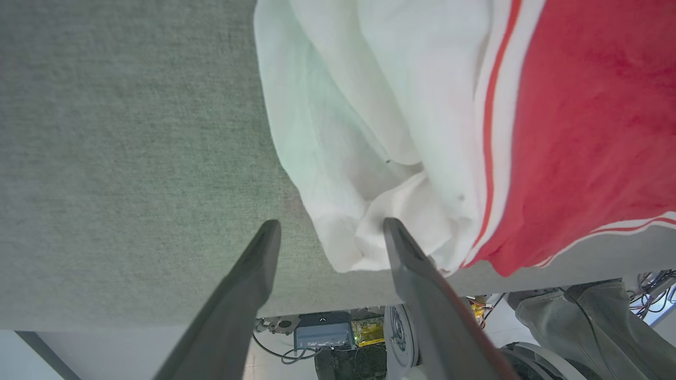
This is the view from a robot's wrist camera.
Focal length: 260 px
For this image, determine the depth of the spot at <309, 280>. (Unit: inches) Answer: Approximately 5.8 in
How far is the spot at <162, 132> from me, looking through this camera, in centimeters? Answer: Approximately 8.3 cm
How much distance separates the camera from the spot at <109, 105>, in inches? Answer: Approximately 3.0 in
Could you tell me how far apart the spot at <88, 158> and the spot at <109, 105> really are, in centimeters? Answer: Approximately 2.4 cm
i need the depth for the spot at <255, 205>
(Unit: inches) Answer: Approximately 4.2 in
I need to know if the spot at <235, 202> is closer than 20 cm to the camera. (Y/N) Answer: Y
